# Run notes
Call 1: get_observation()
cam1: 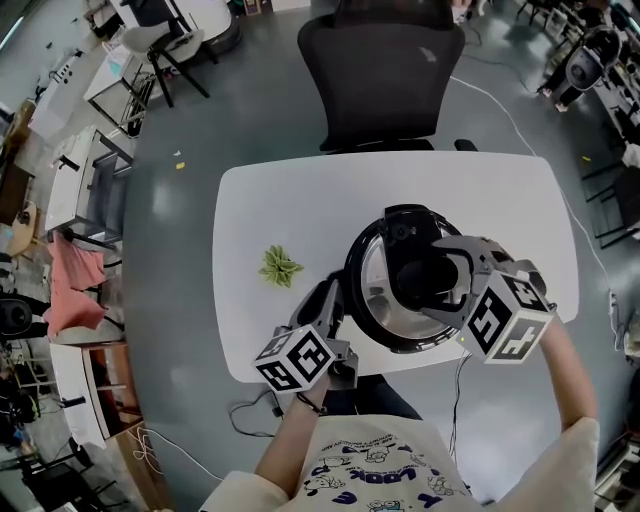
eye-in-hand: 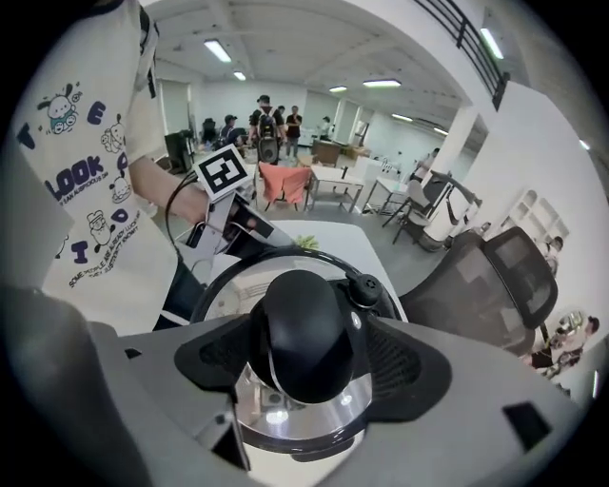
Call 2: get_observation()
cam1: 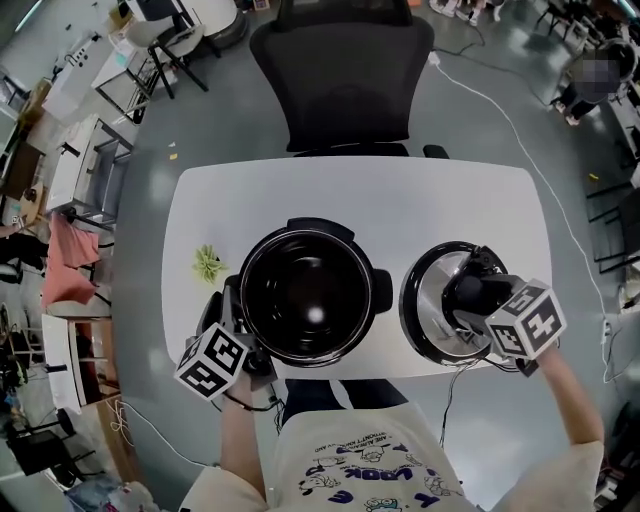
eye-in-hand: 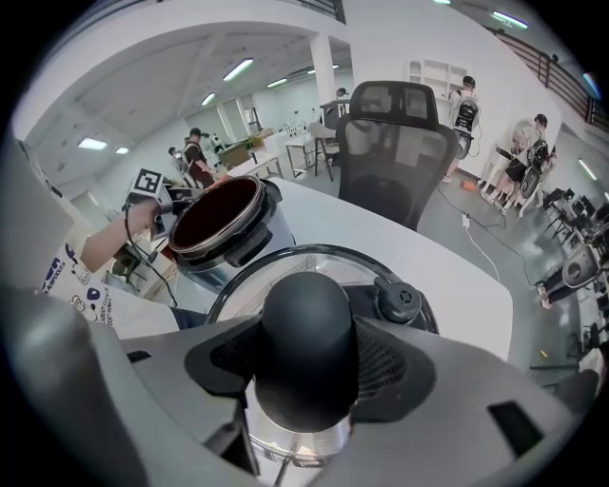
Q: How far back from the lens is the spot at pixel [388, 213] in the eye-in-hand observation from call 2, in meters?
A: Relative to the camera, the spot at pixel [388, 213] in the eye-in-hand observation from call 2 sits at a depth of 0.66 m.
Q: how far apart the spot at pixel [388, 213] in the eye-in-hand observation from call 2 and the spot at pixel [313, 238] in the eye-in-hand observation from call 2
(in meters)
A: distance from the spot at pixel [388, 213] in the eye-in-hand observation from call 2 to the spot at pixel [313, 238] in the eye-in-hand observation from call 2 is roughly 0.47 m
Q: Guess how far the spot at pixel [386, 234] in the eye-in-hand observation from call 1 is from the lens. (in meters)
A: The camera sees the spot at pixel [386, 234] in the eye-in-hand observation from call 1 at a depth of 2.02 m.
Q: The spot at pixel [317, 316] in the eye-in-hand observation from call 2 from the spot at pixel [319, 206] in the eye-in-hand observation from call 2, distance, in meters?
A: The spot at pixel [317, 316] in the eye-in-hand observation from call 2 and the spot at pixel [319, 206] in the eye-in-hand observation from call 2 sit about 0.45 m from each other.
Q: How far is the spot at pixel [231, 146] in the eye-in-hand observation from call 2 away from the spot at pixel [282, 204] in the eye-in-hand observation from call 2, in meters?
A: The direct distance between the spot at pixel [231, 146] in the eye-in-hand observation from call 2 and the spot at pixel [282, 204] in the eye-in-hand observation from call 2 works out to 4.78 m.
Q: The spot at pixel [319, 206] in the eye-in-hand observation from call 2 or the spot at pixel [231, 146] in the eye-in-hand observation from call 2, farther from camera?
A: Given the spot at pixel [319, 206] in the eye-in-hand observation from call 2 and the spot at pixel [231, 146] in the eye-in-hand observation from call 2, the farther one from the lens is the spot at pixel [231, 146] in the eye-in-hand observation from call 2.
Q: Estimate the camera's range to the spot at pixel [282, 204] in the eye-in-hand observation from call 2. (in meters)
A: The camera sees the spot at pixel [282, 204] in the eye-in-hand observation from call 2 at a depth of 0.56 m.
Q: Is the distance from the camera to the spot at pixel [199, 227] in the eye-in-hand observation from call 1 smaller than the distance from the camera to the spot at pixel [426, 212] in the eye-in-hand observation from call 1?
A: Yes.
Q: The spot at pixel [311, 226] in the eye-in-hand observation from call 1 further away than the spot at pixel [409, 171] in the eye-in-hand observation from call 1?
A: No.
